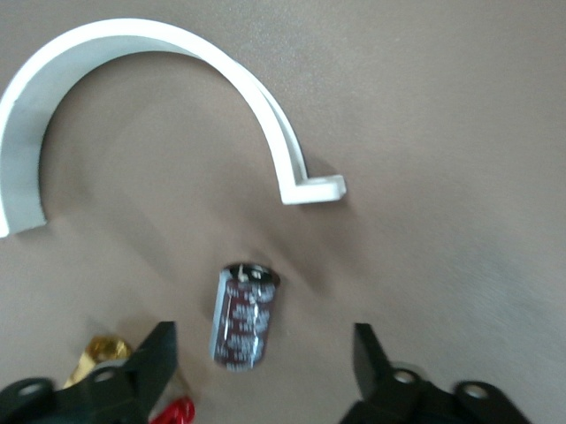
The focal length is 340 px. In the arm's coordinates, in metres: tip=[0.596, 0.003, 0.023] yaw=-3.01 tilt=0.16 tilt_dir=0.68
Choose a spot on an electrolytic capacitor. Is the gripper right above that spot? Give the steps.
Electrolytic capacitor: at (248, 286)
Spot straight below the gripper: (266, 338)
Gap right in the picture ≈ -0.007 m
Gap up in the picture ≈ 0.028 m
Picture right, in the arm's axes = (cos(yaw), sin(yaw)) = (cos(-3.01), sin(-3.01)) = (-0.991, -0.131)
Picture up, in the arm's axes = (-sin(yaw), cos(yaw)) = (0.131, -0.991)
Move = gap right × picture right + gap up × picture up = -0.007 × (-0.991, -0.131) + 0.028 × (0.131, -0.991) = (0.011, -0.027) m
Target = tip + move = (0.596, 0.003) + (0.011, -0.027) = (0.607, -0.024) m
Length of the move = √(0.011² + (-0.027)²) = 0.029 m
Lined up (within 0.02 m)? 0.029 ≥ 0.02, so no
